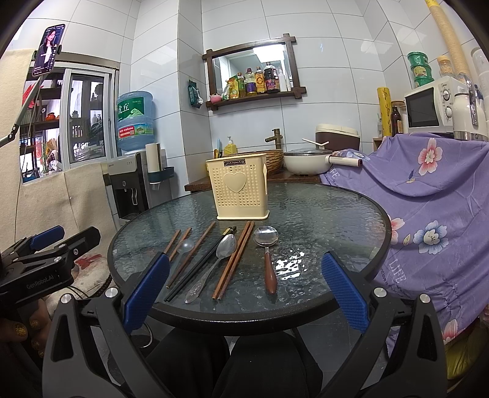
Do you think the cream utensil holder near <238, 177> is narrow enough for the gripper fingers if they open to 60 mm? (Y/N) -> N.
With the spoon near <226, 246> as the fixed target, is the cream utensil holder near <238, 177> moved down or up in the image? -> Down.
